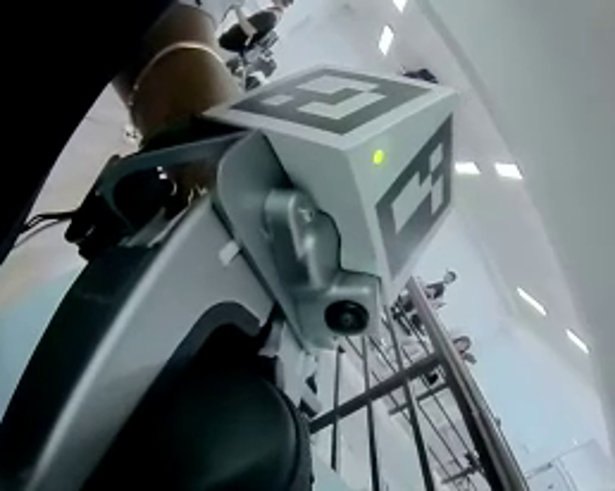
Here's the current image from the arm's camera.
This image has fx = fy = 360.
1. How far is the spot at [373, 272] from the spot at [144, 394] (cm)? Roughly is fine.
~9cm
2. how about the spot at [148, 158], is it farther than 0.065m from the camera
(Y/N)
Y
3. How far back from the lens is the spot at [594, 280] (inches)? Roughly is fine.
Depth: 110in.
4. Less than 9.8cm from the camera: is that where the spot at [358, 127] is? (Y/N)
N
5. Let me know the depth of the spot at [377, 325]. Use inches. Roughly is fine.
I'd say 6in.
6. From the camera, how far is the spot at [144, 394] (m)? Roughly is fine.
That's 0.10m.
